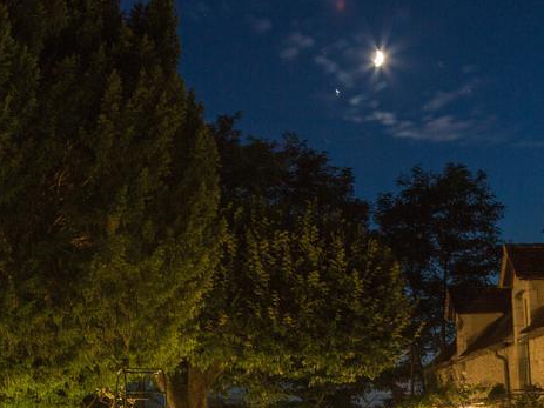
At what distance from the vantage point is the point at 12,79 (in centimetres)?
1352

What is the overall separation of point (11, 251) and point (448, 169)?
32258mm

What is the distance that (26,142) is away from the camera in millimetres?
13819

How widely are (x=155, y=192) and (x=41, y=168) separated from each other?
2.97 metres

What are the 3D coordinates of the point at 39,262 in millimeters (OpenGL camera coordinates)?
(-3273, -826, -14117)

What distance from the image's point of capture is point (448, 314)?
107ft

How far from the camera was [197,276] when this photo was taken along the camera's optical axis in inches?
715

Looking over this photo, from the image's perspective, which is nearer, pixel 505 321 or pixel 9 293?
pixel 9 293

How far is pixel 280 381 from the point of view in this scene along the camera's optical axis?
31962mm

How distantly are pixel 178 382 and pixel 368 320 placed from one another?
5386 millimetres

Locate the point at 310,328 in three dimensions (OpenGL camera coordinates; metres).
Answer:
(0.88, -2.82, -22.86)

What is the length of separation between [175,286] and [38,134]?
405 centimetres

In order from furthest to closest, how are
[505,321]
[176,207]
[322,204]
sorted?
[322,204] > [505,321] > [176,207]

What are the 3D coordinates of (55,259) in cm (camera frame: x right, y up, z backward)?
(-310, -79, -1438)

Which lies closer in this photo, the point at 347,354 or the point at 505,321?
the point at 347,354

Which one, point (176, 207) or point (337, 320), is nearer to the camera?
point (176, 207)

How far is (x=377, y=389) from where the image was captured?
39375 mm

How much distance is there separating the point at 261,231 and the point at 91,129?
952cm

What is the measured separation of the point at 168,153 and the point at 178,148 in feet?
3.92

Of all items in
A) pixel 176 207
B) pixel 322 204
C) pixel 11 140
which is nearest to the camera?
pixel 11 140

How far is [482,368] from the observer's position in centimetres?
2986

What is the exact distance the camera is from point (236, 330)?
2270cm

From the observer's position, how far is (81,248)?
14432 mm
